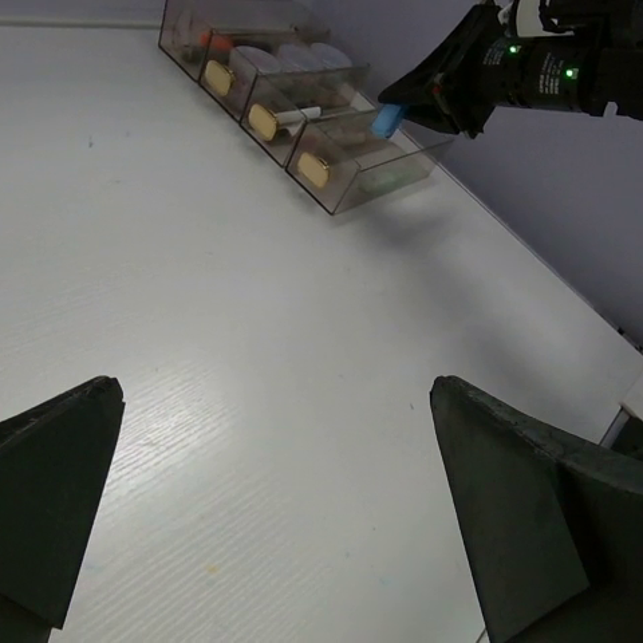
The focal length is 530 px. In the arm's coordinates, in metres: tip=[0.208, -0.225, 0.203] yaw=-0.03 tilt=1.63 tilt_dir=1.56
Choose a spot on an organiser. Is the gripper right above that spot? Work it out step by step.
Organiser: at (347, 166)
Where the gripper would land: (153, 583)
Error right in the picture ≈ 0.111 m
Error up in the picture ≈ 0.380 m
Picture right, in the arm's axes = (cos(yaw), sin(yaw)) = (cos(-0.03), sin(-0.03)) = (1.000, -0.030)
Picture up, in the arm's axes = (-sin(yaw), cos(yaw)) = (0.030, 1.000)
Move = error right × picture right + error up × picture up = 0.111 × (1.000, -0.030) + 0.380 × (0.030, 1.000) = (0.122, 0.377) m
New position = tip + move = (0.208, -0.225) + (0.122, 0.377) = (0.330, 0.152) m
Distance to move = √(0.122² + 0.377²) = 0.396 m
Lined up (within 0.02 m)? 0.396 ≥ 0.02, so no
